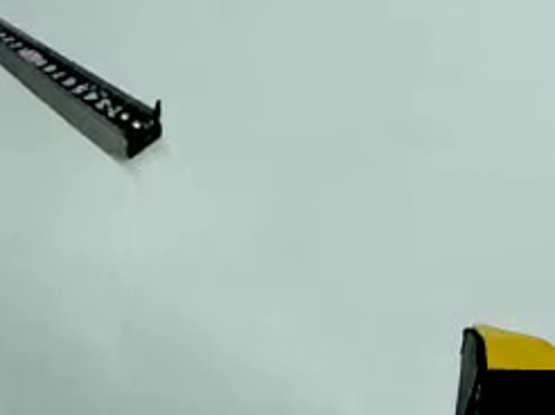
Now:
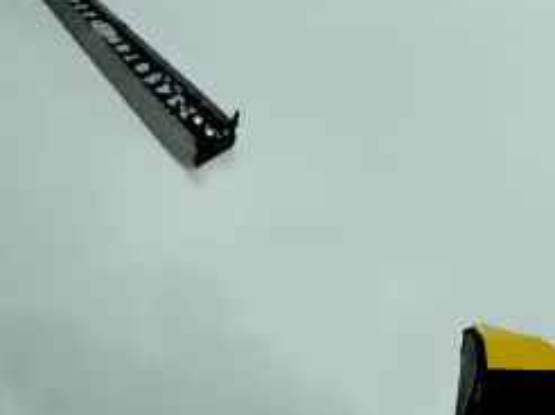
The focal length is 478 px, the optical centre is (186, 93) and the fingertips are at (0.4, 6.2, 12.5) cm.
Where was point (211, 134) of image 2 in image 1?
[138, 127]
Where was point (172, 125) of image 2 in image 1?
[102, 125]
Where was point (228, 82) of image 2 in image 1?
[150, 84]
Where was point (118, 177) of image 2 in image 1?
[58, 178]
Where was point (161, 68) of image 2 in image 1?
[86, 79]
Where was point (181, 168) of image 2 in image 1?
[115, 161]
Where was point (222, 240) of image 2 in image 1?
[162, 218]
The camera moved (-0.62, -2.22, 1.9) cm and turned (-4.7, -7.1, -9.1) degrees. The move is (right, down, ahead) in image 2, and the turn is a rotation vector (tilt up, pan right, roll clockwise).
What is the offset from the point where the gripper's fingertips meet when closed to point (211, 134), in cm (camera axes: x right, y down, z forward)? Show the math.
In image 1: (138, 127)
Lens distortion: small
Corrected for the turn = (138, 127) rotated by (4.7, 7.1, 9.1) degrees = (196, 84)
Parallax in y = 84 - 134 = -50 px
Pixels from centre = 84 - 93 = -9 px
Depth = (focal length × move down - pixels from centre × move ahead) / parallax = (478 × (-2.22) - (-9) × 1.9) / (-50) = (-1061.16 - (-17.1)) / (-50) = -1044.06 / (-50) = 20.9 cm
Right of the camera = (x - centre x) × depth / focal length = (211 - 186) × 20.9 / 478 = 1.1 cm
Down from the camera = (y - centre y) × depth / focal length = (134 - 93) × 20.9 / 478 = 1.8 cm
Offset = (right, down, depth) - fingertips = (1.1, 1.8, 20.9) - (0.4, 6.2, 12.5) = (0.7, -4.4, 8.4) cm
Between the fingers? no
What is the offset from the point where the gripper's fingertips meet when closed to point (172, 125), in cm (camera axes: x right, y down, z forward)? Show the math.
In image 1: (102, 125)
Lens distortion: small
Corrected for the turn = (102, 125) rotated by (4.7, 7.1, 9.1) degrees = (161, 77)
Parallax in y = 77 - 125 = -48 px
Pixels from centre = 77 - 93 = -16 px
Depth = (focal length × move down - pixels from centre × move ahead) / parallax = (478 × (-2.22) - (-16) × 1.9) / (-48) = (-1061.16 - (-30.4)) / (-48) = -1030.76 / (-48) = 21.5 cm
Right of the camera = (x - centre x) × depth / focal length = (172 - 186) × 21.5 / 478 = -0.6 cm
Down from the camera = (y - centre y) × depth / focal length = (125 - 93) × 21.5 / 478 = 1.4 cm
Offset = (right, down, depth) - fingertips = (-0.6, 1.4, 21.5) - (0.4, 6.2, 12.5) = (-1.0, -4.8, 9.0) cm
Between the fingers? no
